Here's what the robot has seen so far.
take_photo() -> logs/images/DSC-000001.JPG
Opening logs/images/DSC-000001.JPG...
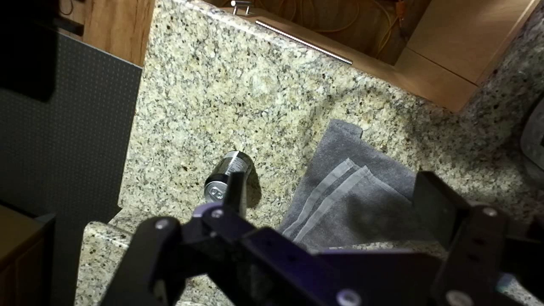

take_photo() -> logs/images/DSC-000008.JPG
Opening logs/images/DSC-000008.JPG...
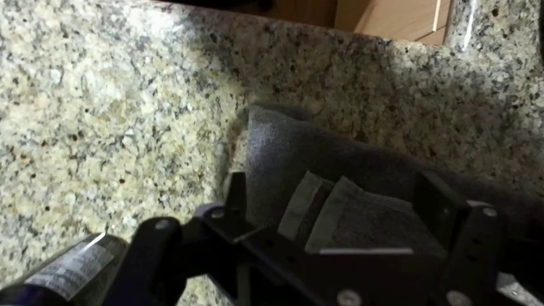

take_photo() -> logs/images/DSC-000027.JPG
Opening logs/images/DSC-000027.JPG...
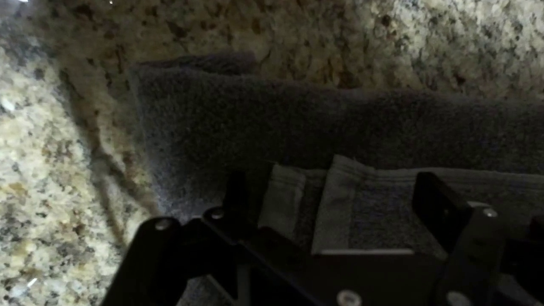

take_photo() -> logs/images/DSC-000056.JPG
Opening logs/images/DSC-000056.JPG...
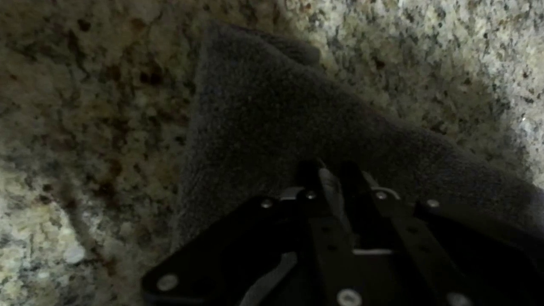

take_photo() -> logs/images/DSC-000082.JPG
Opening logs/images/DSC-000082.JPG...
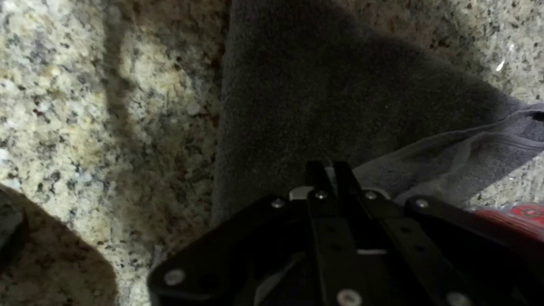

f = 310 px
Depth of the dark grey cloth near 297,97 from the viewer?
approximately 24.0 centimetres
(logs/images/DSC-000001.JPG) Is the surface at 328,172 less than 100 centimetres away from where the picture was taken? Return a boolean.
true
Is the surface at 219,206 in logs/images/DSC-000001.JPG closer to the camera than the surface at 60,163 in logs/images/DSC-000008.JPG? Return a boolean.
true
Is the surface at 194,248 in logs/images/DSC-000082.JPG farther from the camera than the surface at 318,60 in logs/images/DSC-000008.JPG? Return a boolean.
false
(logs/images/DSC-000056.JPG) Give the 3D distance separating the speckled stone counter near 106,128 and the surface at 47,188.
approximately 3.9 centimetres
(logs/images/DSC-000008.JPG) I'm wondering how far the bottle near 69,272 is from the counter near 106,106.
approximately 15.1 centimetres
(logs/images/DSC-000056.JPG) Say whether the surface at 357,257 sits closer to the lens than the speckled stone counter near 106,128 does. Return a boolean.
true
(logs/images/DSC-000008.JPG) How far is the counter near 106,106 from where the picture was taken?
approximately 29.8 centimetres
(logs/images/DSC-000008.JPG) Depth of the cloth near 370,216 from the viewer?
approximately 30.1 centimetres
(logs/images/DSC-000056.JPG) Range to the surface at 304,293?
approximately 8.1 centimetres
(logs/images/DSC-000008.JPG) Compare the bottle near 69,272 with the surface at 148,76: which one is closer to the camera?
the bottle near 69,272
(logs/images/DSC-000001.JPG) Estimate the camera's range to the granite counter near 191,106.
approximately 60.3 centimetres
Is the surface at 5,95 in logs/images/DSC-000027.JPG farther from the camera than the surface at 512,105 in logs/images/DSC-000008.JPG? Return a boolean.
false
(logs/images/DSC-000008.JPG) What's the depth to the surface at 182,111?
approximately 30.4 centimetres
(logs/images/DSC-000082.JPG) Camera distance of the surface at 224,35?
approximately 21.9 centimetres
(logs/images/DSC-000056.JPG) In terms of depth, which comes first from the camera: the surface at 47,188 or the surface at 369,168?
the surface at 47,188
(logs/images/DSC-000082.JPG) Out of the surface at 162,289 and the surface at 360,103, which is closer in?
the surface at 162,289
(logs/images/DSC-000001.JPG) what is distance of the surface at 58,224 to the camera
approximately 203.2 centimetres
